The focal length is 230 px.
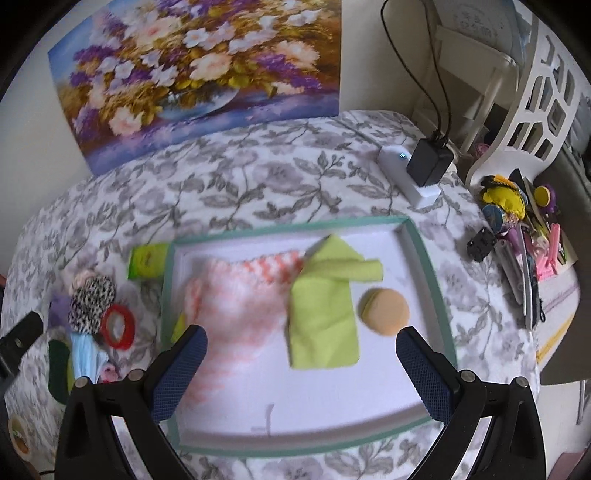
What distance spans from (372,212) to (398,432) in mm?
267

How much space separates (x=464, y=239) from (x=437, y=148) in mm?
144

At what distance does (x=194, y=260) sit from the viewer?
25.5 centimetres

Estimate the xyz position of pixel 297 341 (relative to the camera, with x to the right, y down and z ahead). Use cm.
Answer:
(-0.2, 7.8, 21.0)

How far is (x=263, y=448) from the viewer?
16.3 centimetres

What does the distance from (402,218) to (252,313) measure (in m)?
0.203

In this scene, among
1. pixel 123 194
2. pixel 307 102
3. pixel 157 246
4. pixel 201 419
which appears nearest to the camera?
pixel 201 419

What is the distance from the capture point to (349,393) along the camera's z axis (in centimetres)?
19.3

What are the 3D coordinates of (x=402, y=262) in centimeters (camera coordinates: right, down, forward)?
(12.5, 0.3, 25.7)

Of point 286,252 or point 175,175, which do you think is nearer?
point 286,252

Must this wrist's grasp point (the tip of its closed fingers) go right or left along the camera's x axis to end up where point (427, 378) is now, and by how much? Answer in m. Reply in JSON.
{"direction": "right", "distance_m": 0.050}

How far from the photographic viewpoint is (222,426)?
174 millimetres

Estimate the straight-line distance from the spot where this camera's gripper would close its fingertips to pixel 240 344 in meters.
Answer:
0.087

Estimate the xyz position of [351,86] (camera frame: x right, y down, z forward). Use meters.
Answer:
(0.118, -0.398, 0.400)

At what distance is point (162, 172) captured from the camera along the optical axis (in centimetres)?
33.5

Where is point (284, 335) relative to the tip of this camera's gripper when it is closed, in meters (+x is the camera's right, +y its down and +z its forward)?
(-0.016, 0.039, 0.090)

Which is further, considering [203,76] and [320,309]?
[203,76]

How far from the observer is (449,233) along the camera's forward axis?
0.281 m

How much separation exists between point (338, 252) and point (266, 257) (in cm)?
8.0

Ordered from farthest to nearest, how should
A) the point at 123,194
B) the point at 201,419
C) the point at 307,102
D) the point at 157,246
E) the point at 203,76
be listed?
the point at 307,102 → the point at 123,194 → the point at 203,76 → the point at 157,246 → the point at 201,419

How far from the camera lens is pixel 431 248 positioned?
10.61 inches

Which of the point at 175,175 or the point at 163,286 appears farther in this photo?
the point at 175,175

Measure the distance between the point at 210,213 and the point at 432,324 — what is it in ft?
1.022

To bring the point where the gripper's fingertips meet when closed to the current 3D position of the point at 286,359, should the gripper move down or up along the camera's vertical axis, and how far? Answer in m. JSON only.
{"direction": "down", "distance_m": 0.061}

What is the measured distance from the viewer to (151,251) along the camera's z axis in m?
0.237

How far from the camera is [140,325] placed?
0.220 metres

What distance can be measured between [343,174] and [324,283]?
0.185 m
